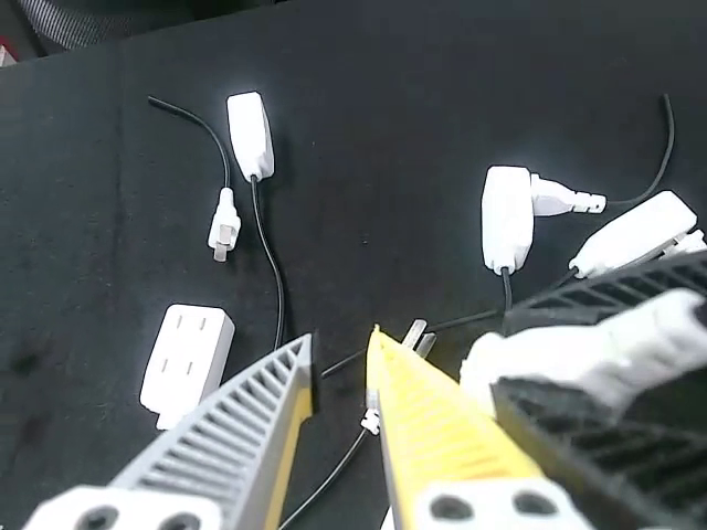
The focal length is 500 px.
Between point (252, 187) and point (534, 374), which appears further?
point (252, 187)

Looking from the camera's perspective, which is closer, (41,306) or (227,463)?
(227,463)

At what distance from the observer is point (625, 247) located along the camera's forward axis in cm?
24.2

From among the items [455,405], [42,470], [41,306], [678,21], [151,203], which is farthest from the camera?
[678,21]

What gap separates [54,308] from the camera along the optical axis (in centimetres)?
27.6

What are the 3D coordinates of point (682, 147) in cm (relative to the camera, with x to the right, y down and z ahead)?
(20.1, -6.6, 29.7)

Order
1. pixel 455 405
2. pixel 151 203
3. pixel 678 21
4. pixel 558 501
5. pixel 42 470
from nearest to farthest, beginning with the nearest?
pixel 558 501 < pixel 455 405 < pixel 42 470 < pixel 151 203 < pixel 678 21

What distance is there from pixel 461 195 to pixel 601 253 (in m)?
0.081

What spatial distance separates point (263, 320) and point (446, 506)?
19.4 cm

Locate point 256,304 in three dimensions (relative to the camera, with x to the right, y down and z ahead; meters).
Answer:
(-0.045, 0.024, 0.266)

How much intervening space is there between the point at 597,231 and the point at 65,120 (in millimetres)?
351

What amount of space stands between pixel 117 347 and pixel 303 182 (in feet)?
0.455

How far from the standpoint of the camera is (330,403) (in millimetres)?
236

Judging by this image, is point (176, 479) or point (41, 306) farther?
point (41, 306)

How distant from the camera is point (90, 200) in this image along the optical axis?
12.39 inches

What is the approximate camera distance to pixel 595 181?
0.289 metres

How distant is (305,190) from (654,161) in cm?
20.5

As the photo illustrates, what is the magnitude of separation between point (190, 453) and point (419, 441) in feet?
0.132

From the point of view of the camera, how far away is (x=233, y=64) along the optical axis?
0.371m

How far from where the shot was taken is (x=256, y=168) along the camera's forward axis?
11.58 inches

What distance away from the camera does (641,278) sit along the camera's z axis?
0.096 m

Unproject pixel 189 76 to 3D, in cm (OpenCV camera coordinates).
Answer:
(-11.1, -13.3, 36.8)

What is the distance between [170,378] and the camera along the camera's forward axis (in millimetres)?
230
